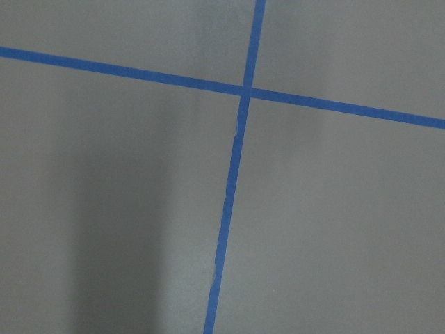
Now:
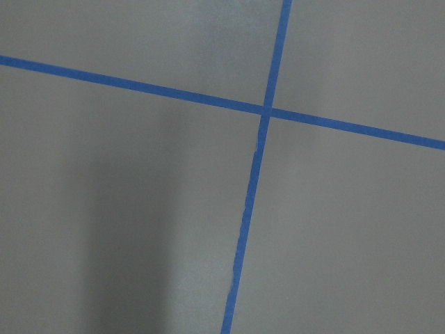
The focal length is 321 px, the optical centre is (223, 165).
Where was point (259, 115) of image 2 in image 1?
[239, 96]
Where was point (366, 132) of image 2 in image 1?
[354, 111]
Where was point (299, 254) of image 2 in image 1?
[285, 243]
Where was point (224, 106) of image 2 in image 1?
[200, 88]
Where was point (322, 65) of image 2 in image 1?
[305, 39]
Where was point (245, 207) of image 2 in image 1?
[226, 196]
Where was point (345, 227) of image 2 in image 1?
[334, 213]
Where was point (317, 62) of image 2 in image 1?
[300, 37]
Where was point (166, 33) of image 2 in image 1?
[134, 9]
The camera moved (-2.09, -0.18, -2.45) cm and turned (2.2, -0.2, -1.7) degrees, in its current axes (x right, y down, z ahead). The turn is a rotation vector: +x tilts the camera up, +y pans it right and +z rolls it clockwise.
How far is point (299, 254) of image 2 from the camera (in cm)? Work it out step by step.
Same point in image 1: (285, 243)
Lens distortion: small
With the camera's turn undone = (285, 243) rotated by (-2.2, 0.2, 1.7) degrees = (284, 258)
Disparity in x = 284 − 299 = -15 px
Pixels from centre = 284 − 223 = 61 px
Depth = (focal length × move right − pixels from centre × move ahead) / disparity = (321 × (-2.09) − 61 × (-2.45)) / (-15) = (-670.89 − (-149.45)) / (-15) = -521.44 / (-15) = 34.8 cm
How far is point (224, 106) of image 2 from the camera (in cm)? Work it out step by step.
Same point in image 1: (200, 88)
Lens distortion: small
With the camera's turn undone = (200, 88) rotated by (-2.2, 0.2, 1.7) degrees = (203, 100)
Disparity in x = 203 − 224 = -21 px
Pixels from centre = 203 − 223 = -20 px
Depth = (focal length × move right − pixels from centre × move ahead) / disparity = (321 × (-2.09) − (-20) × (-2.45)) / (-21) = (-670.89 − 49) / (-21) = -719.89 / (-21) = 34.3 cm
